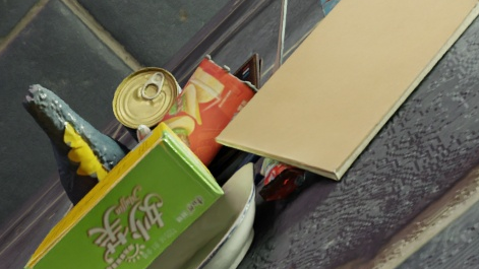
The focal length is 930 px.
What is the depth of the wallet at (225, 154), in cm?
100.7
